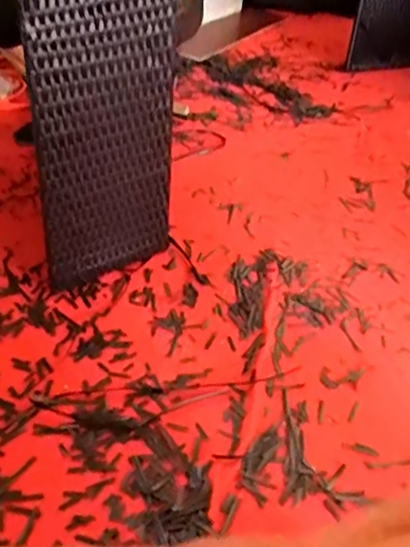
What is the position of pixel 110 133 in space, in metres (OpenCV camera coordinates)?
(-0.175, -0.257, 1.149)

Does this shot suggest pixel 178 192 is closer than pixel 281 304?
No

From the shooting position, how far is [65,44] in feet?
3.291

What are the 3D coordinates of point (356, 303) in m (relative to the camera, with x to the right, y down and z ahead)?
(0.310, 0.063, 1.320)

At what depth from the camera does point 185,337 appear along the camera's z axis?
1.195m

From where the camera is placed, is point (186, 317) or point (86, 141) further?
point (186, 317)

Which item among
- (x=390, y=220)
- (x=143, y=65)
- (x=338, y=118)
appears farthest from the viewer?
(x=338, y=118)

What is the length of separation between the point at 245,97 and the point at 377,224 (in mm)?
774

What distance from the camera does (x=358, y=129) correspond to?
1955 mm

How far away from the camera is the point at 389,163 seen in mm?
1794

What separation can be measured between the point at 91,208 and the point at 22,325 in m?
0.269

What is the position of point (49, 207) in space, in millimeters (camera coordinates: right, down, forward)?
(-290, -123, 1146)

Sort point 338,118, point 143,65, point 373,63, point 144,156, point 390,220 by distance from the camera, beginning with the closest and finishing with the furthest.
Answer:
point 143,65, point 144,156, point 390,220, point 338,118, point 373,63

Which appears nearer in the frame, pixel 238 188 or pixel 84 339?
pixel 84 339

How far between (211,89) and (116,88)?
1122mm

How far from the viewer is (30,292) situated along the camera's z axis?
1.274 metres

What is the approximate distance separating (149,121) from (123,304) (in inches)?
14.40

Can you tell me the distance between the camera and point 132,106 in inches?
45.15

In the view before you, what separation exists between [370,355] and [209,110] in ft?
3.728

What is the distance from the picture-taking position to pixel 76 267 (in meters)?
1.254

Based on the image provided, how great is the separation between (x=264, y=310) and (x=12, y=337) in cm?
50.6

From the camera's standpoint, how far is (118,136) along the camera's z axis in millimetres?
1165

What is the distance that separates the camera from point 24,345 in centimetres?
116.7
